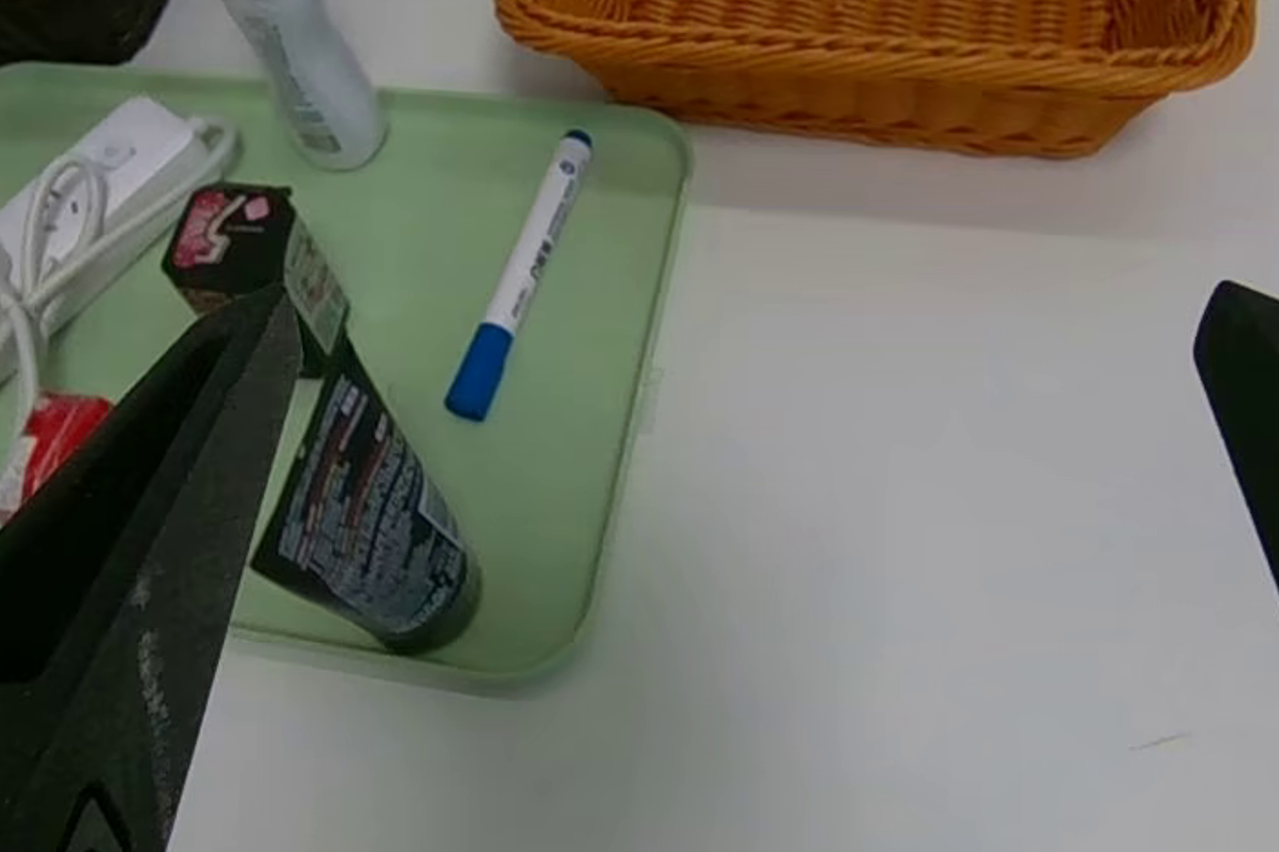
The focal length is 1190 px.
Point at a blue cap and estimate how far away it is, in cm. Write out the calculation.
Location: (491, 344)
Edges: (462, 415), (498, 326)
Apparent size = sqrt((498 - 462)^2 + (415 - 326)^2) = 96 px
Real size ≈ 4.0 cm
Distance from the camera = focal length * real size / apparent size = 1190 * 4.0 / 96 = 49.6 cm
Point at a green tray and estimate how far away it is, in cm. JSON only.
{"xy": [418, 217], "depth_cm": 53.4}
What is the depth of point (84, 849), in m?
0.078
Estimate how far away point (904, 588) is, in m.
0.426
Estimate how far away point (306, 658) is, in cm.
43.5
